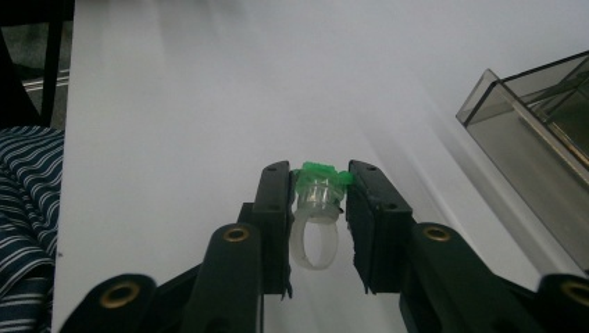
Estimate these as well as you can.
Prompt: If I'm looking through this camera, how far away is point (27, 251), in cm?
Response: 14.8 centimeters.

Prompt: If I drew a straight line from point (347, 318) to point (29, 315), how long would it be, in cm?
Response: 14.4 centimeters.

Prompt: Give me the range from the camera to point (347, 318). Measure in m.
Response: 0.127 meters.

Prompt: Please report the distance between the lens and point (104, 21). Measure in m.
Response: 0.228 meters.

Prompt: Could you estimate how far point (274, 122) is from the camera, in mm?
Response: 182 millimeters.

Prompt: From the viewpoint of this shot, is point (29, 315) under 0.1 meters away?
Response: No.

